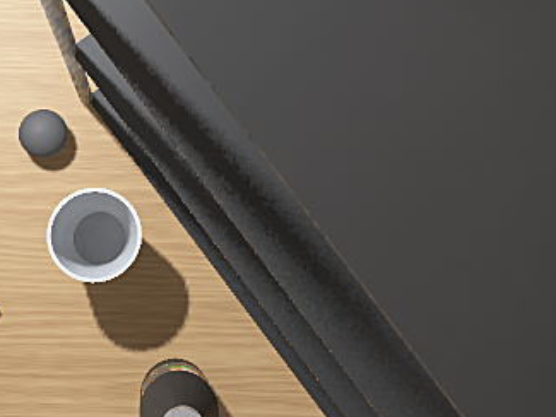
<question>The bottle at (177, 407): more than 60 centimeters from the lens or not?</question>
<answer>yes</answer>
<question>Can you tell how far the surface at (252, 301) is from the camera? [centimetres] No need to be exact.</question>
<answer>about 100 centimeters</answer>
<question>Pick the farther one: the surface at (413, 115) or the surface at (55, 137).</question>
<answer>the surface at (55, 137)</answer>
